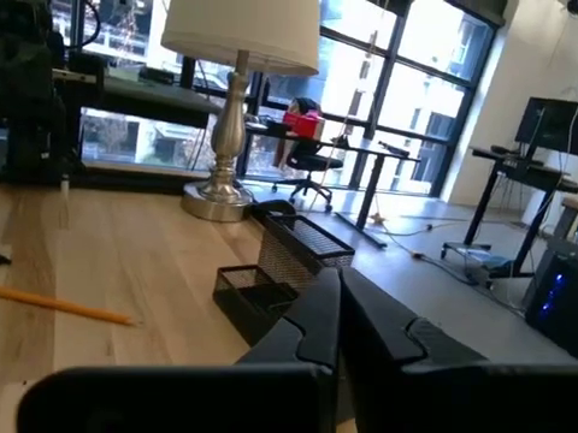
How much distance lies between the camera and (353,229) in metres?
3.543

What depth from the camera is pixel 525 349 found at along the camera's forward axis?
7.160 feet

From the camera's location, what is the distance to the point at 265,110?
398.6 centimetres

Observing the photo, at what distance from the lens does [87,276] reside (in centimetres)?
43.7

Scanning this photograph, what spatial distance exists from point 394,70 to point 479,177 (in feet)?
6.542

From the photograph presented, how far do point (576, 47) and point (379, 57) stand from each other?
2.888 metres

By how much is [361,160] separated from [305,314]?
4664 mm

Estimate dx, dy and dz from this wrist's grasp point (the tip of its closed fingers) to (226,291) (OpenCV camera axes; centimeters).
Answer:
(-8.4, 6.5, 33.1)

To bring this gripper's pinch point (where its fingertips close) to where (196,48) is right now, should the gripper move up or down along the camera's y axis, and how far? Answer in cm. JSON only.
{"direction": "up", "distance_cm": 27.3}

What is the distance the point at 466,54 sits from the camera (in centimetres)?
484.3

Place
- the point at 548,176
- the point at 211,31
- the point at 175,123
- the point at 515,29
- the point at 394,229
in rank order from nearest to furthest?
1. the point at 211,31
2. the point at 175,123
3. the point at 548,176
4. the point at 394,229
5. the point at 515,29

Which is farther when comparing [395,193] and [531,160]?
[395,193]

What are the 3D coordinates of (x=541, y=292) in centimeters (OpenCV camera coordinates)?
(164.0, 49.8, 246.5)

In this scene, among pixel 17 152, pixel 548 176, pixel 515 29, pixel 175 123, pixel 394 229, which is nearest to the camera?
pixel 17 152

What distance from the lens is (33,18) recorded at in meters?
0.482

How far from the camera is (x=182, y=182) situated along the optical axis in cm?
79.7

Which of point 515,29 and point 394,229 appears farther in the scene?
point 515,29

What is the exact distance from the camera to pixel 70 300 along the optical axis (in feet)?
1.280

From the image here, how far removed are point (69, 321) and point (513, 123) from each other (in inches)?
231.38

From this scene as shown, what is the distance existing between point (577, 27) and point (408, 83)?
2467 millimetres

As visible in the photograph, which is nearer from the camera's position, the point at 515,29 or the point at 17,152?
the point at 17,152

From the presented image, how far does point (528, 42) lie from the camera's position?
15.574 feet

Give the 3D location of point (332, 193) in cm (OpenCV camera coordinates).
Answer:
(49.3, -26.1, 436.3)

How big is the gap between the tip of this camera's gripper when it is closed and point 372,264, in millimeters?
2870

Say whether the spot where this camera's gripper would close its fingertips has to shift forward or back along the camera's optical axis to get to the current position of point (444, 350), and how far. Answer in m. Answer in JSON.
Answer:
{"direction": "back", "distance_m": 0.047}

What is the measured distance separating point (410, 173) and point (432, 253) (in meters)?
2.067

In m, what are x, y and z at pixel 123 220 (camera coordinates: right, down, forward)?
(-0.248, 0.006, 0.598)
